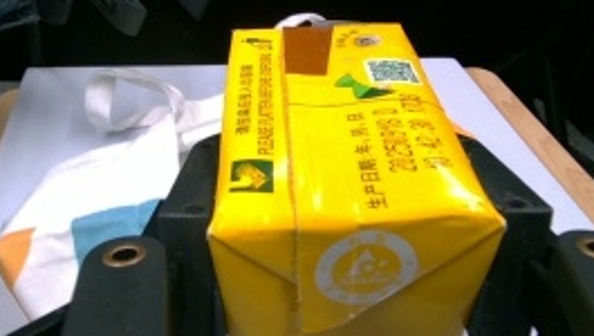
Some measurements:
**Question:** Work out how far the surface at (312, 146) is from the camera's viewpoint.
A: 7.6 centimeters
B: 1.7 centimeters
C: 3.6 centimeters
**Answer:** A

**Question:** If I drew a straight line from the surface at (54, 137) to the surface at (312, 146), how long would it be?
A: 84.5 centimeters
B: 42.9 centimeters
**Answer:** B

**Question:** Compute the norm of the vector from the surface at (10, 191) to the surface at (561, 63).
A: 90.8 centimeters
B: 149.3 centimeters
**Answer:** B

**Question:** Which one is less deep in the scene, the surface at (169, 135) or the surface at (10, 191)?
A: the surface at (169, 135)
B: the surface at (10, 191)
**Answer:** A

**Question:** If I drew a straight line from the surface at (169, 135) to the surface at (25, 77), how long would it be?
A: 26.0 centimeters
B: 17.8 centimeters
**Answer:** A

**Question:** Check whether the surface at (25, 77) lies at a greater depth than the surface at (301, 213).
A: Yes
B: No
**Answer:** A

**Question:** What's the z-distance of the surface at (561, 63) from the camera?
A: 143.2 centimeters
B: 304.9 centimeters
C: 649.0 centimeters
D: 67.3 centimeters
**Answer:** A

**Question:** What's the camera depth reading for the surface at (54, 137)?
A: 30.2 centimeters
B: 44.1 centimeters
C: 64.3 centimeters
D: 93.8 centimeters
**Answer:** B

